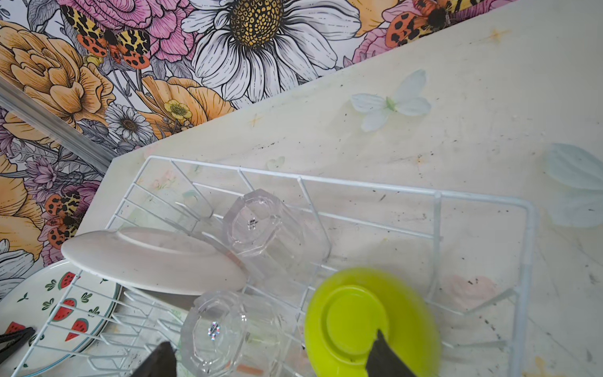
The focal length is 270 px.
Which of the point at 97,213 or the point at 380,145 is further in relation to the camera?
the point at 97,213

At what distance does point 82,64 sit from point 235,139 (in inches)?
14.49

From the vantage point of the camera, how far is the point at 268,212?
252 millimetres

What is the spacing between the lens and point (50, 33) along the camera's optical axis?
484mm

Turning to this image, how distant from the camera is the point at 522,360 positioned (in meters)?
0.221

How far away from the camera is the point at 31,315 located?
15.33 inches

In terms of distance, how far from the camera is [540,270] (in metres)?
0.247

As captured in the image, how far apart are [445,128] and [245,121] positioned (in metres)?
0.355

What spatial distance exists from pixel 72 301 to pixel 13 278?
30.4 centimetres

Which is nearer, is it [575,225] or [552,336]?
[552,336]

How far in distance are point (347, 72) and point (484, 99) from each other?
209 millimetres

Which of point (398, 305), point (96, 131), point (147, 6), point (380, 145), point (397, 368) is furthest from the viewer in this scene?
point (96, 131)

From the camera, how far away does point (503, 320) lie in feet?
0.781

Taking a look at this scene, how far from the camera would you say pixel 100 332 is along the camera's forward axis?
15.81 inches

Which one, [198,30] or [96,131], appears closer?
[198,30]

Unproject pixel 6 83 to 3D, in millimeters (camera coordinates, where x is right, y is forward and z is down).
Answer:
(-707, 575, -237)

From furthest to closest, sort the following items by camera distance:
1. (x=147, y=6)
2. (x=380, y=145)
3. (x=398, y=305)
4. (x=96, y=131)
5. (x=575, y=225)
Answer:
1. (x=96, y=131)
2. (x=147, y=6)
3. (x=380, y=145)
4. (x=575, y=225)
5. (x=398, y=305)

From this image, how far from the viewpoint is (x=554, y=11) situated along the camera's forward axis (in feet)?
1.234

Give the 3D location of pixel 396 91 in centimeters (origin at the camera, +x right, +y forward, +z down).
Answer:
(13.4, 41.6, -13.0)

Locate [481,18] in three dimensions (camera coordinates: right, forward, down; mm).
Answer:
(246, 421, -221)

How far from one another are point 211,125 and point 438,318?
1.742 ft

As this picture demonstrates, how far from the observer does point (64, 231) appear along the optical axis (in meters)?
0.654

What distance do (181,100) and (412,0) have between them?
47.5cm
